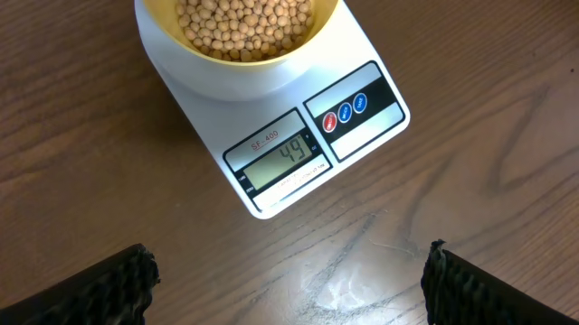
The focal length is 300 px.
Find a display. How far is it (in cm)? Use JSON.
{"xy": [292, 153], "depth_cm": 22.7}
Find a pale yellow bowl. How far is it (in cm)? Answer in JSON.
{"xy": [166, 16], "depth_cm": 17.4}
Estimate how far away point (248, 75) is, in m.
0.195
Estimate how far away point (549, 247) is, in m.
0.262
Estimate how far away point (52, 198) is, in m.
0.229
